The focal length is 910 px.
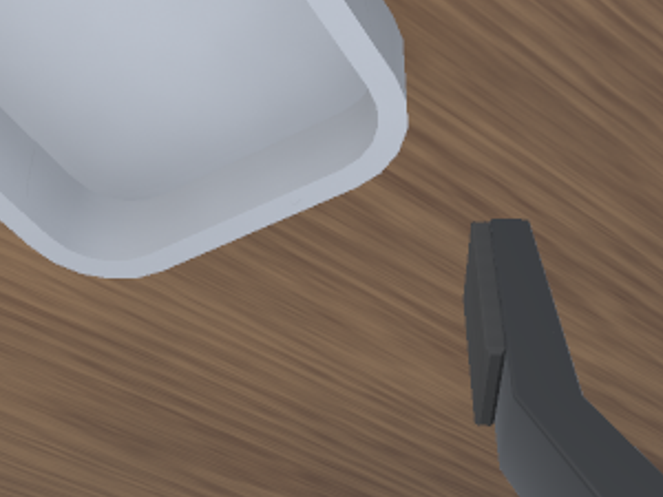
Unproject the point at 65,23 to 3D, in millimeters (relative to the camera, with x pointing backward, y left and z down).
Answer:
(-209, 62, -52)

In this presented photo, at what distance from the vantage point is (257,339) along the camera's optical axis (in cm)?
29.4

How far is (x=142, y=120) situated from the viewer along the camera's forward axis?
0.229m

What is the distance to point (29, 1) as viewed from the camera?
0.672 feet

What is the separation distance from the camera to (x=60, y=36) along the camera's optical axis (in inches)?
8.33

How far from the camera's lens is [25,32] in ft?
0.692

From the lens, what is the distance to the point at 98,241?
0.237m

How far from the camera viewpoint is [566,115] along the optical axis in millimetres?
228

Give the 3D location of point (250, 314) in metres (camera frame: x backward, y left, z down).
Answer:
(-0.286, 0.025, 0.020)

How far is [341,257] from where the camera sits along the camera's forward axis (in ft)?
0.875

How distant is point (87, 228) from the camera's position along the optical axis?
0.780ft
